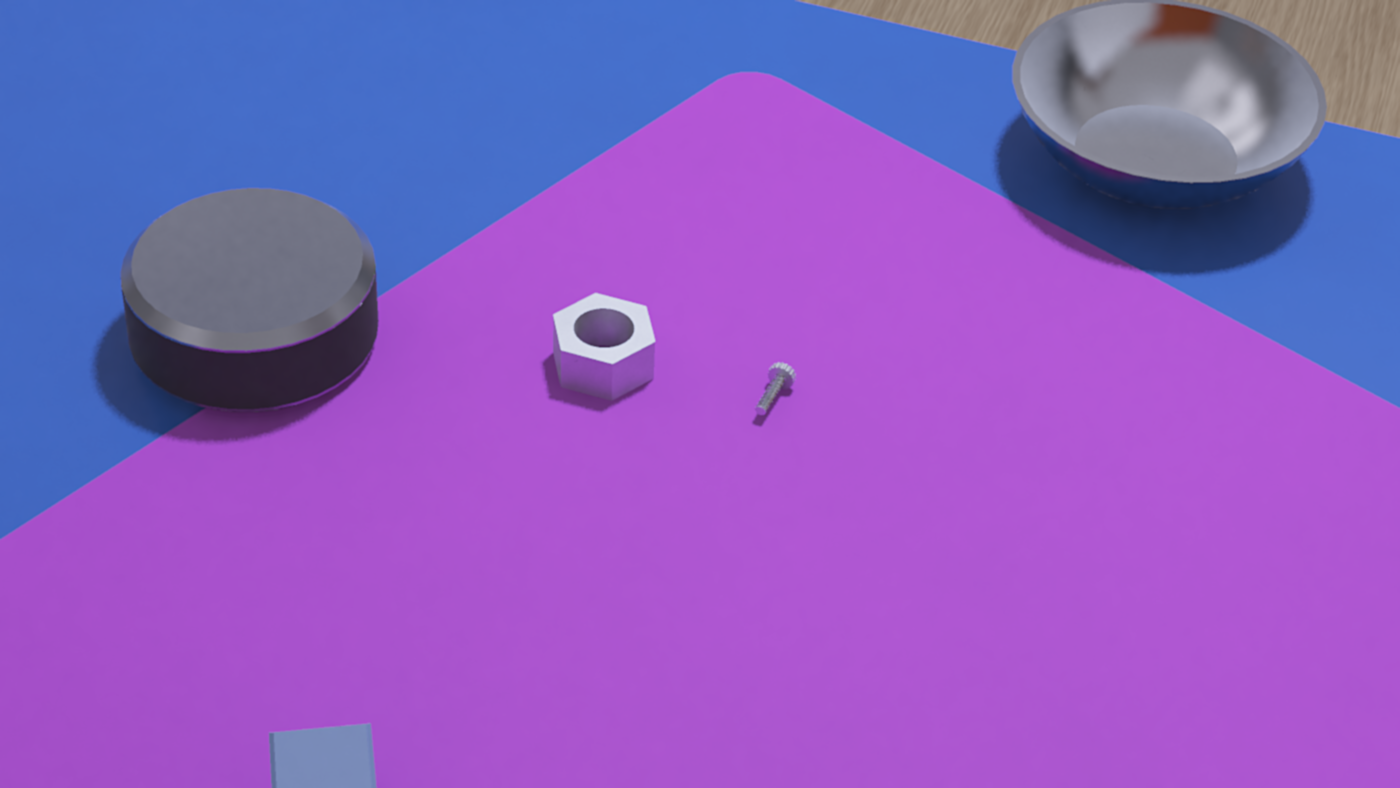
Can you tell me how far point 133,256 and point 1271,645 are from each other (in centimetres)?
39.4

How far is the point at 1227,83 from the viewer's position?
1.04 meters

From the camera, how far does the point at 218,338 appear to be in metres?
0.88

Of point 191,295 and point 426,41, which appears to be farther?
point 426,41

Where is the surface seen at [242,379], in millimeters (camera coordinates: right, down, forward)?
(-150, -5, 891)

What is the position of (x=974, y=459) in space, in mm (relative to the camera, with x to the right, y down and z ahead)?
(91, 22, 903)

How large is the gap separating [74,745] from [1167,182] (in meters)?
0.43

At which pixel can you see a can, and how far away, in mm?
(250, 299), 895 mm

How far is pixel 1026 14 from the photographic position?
2.42 meters

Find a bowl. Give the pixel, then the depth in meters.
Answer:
(1167, 101), 1.050 meters

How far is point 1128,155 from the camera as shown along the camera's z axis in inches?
40.38

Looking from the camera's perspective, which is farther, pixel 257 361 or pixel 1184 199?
pixel 1184 199

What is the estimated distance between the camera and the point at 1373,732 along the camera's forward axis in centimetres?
82.0

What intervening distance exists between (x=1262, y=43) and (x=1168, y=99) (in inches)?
1.63

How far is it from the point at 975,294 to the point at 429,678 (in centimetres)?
26.2

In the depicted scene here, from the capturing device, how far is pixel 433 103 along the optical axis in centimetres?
104.0

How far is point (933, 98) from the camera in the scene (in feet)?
3.46

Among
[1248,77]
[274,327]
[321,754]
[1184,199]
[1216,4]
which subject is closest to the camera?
[321,754]

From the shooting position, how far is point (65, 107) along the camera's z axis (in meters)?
1.03
